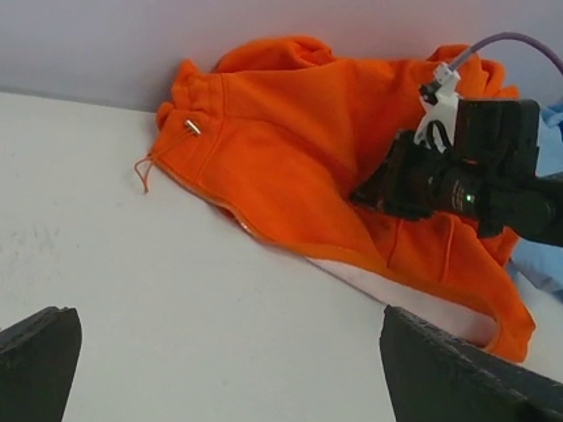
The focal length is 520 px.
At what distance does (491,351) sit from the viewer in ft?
2.015

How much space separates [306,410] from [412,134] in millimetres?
327

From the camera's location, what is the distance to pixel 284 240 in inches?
23.97

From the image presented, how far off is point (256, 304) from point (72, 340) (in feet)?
1.330

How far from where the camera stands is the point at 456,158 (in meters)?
0.559

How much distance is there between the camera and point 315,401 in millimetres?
484

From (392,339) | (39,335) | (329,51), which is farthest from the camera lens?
(329,51)

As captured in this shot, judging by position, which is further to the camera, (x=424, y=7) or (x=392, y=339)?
(x=424, y=7)

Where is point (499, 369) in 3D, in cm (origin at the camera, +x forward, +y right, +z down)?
(9.9, 4.0, 3.0)

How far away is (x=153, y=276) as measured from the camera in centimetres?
50.8

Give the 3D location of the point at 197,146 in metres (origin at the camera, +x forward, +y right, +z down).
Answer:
(0.632, -0.103, -0.077)

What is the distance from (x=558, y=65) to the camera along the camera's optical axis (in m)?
0.850

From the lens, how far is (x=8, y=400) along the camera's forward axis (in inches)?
3.80

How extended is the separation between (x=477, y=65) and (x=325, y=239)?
0.930ft

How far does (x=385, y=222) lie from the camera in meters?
0.688

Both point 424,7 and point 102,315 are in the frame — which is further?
point 424,7

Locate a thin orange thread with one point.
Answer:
(144, 173)

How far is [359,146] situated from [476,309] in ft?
0.825
